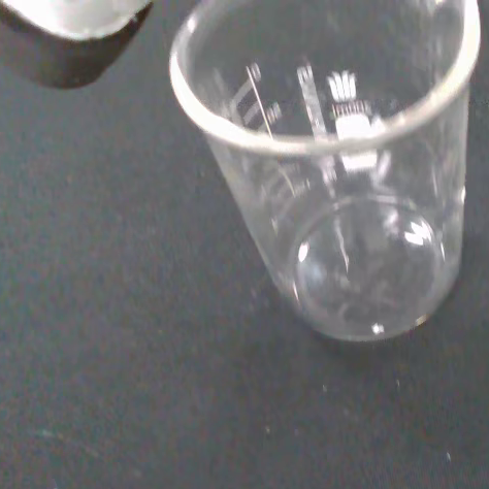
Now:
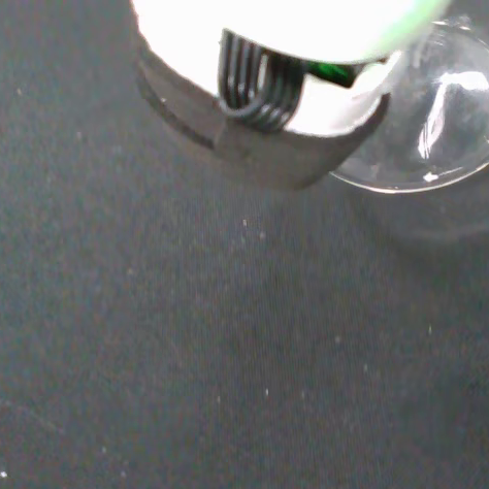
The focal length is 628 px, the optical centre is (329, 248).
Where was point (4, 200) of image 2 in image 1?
[50, 268]
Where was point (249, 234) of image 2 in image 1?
[251, 300]
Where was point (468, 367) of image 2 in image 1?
[424, 414]
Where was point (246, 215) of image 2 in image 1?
[249, 284]
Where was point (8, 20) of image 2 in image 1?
[51, 109]
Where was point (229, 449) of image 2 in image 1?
[232, 478]
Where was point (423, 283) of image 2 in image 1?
[390, 343]
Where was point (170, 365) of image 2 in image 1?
[186, 409]
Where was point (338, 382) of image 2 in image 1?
[320, 424]
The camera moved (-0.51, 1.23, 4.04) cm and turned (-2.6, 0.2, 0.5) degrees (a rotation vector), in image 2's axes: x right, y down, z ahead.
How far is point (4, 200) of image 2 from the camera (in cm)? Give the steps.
In image 1: (50, 268)
Lens distortion: small
With the camera's turn undone = (50, 268) rotated by (2.6, -0.2, -0.5) degrees = (48, 242)
Disparity in x = 48 - 4 = 44 px
Pixels from centre = 48 - 329 = -281 px
Depth = (focal length * move right - pixels from centre * move ahead) / disparity = (628 * (-0.51) - (-281) * 4.04) / 44 = (-320.28 - (-1135.24)) / 44 = 814.96 / 44 = 18.5 cm
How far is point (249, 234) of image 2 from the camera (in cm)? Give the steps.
In image 1: (251, 300)
Lens distortion: small
With the camera's turn undone = (251, 300) rotated by (2.6, -0.2, -0.5) degrees = (249, 272)
Disparity in y = 272 - 234 = 38 px
Pixels from centre = 272 - 248 = 24 px
Depth = (focal length * move down - pixels from centre * move ahead) / disparity = (628 * 1.23 - 24 * 4.04) / 38 = (772.44 - 96.96) / 38 = 675.48 / 38 = 17.8 cm
